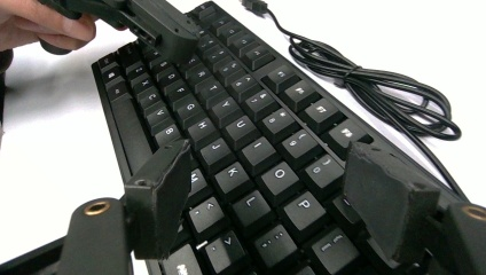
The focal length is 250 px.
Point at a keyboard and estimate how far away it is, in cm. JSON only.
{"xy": [272, 222], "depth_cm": 11.2}
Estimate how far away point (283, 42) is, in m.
0.211
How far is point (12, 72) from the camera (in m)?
0.273
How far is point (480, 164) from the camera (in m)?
0.123
